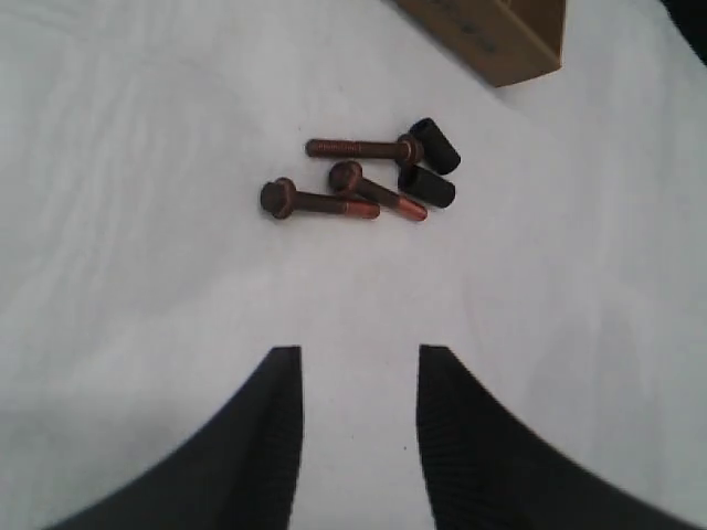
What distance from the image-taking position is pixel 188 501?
0.210ft

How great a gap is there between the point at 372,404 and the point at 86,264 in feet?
0.53

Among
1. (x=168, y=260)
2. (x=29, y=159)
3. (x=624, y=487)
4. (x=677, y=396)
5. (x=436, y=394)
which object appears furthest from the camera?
(x=677, y=396)

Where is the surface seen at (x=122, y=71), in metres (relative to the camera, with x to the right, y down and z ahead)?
(-0.092, -0.067, 0.218)

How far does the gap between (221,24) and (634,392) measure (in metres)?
0.44

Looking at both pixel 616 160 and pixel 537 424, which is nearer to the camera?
pixel 537 424

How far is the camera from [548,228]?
1.309ft

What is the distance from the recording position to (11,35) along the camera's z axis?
19.5 centimetres

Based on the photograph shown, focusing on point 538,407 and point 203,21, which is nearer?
point 203,21

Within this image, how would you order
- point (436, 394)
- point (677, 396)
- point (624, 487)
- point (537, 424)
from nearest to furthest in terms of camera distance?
point (436, 394) → point (537, 424) → point (624, 487) → point (677, 396)

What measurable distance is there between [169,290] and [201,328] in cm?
2.2

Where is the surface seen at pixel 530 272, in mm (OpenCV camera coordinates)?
(124, 22, 384)

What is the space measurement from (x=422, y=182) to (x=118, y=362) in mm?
178

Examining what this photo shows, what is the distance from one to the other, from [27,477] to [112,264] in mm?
80

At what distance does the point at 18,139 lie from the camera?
0.640 feet

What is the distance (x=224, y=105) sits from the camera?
9.62 inches

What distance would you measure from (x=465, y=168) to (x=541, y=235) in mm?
92

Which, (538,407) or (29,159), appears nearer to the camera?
(29,159)

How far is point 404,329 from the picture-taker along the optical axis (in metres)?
0.31

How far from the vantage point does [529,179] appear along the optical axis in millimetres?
386

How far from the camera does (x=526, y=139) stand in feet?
1.26

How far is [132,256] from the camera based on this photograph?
0.22 meters

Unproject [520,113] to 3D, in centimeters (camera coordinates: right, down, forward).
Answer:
(11.6, -9.0, 38.2)
